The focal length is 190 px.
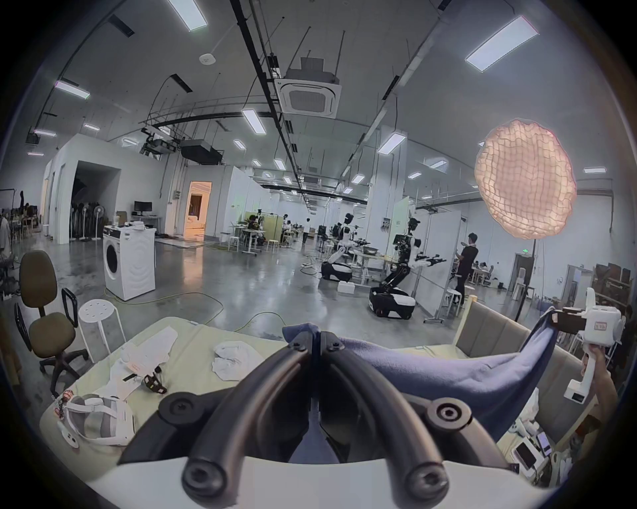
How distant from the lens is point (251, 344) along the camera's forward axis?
0.871m

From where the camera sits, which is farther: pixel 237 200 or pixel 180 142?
pixel 237 200

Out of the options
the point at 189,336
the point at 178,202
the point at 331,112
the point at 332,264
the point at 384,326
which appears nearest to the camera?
the point at 189,336

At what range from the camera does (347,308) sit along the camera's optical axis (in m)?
2.767

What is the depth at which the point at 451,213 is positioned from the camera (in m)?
2.492

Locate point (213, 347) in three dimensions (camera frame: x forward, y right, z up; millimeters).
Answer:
(757, -513, -452)

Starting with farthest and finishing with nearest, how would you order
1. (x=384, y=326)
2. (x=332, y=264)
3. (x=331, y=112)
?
1. (x=332, y=264)
2. (x=331, y=112)
3. (x=384, y=326)

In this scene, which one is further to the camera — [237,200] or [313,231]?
[313,231]

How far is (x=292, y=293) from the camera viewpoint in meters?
3.078

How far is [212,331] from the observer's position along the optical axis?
2.866 feet

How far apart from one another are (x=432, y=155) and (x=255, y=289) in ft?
25.183

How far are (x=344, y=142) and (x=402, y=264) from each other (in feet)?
19.214

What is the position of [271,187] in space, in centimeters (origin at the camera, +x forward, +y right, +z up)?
(695.6, -187.4, 269.0)

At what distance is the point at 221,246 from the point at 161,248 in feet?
6.616

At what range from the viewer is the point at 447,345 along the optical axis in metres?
1.027

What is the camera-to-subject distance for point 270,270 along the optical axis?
13.809 ft

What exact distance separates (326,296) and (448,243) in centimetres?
221.5

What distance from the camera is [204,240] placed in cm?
606.9

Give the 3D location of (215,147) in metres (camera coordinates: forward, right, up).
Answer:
(5.521, -3.824, 3.991)

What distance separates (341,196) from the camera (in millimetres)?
7177

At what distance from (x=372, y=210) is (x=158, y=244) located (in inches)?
270.26

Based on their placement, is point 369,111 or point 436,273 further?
point 369,111

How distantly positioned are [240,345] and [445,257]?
2.992 meters
